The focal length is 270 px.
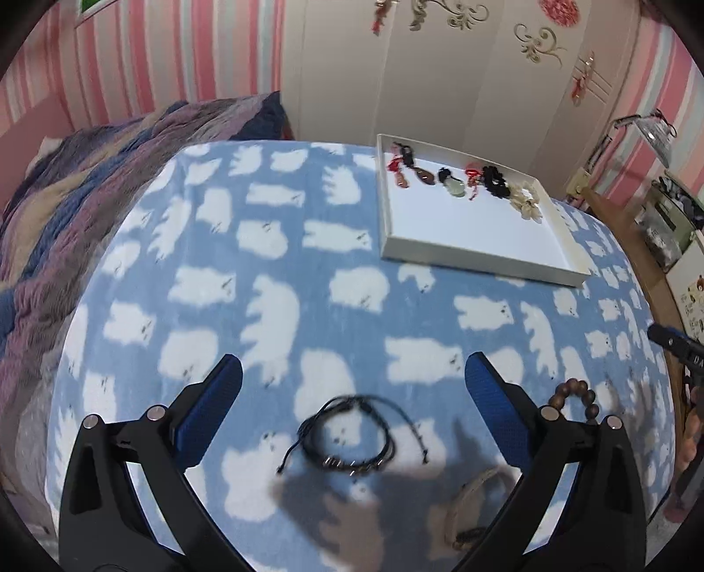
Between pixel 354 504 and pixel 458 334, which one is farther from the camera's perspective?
pixel 458 334

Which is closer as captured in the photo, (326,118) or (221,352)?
(221,352)

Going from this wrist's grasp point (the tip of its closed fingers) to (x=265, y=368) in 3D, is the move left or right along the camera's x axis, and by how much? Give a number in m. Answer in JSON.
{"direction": "left", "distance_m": 0.071}

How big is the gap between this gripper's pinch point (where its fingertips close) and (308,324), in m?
0.113

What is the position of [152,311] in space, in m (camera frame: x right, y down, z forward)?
(-0.197, 0.030, 0.214)

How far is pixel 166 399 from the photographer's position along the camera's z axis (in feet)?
0.570

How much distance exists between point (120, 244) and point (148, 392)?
0.660 ft

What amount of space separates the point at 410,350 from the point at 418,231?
6.05 inches

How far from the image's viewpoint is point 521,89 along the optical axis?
0.760m

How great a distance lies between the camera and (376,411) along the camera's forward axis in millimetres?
200

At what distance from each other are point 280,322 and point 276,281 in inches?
1.73

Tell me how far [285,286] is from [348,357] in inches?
3.53

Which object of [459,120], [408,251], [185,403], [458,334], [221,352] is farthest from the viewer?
[459,120]

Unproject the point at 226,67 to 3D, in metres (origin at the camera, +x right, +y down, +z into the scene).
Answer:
(-0.767, -1.309, 1.149)

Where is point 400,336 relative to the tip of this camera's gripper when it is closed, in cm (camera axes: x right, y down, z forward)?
(4.5, 1.6, 11.2)

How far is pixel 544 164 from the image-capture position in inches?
40.56

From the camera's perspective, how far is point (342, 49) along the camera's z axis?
0.730 meters

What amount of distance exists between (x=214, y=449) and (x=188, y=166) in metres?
0.392

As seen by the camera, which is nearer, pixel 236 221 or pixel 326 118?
pixel 236 221

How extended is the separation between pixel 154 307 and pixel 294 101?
1.023m

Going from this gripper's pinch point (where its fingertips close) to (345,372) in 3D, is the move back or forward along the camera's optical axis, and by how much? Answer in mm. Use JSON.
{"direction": "forward", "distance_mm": 87}

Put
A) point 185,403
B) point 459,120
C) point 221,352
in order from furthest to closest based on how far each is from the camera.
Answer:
point 459,120 → point 221,352 → point 185,403

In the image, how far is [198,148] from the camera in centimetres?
38.0

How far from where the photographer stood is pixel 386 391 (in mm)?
212

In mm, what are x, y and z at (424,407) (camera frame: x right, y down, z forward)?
(62, 107, 207)

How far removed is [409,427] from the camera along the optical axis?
0.644ft

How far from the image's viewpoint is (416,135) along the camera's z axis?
1.034m
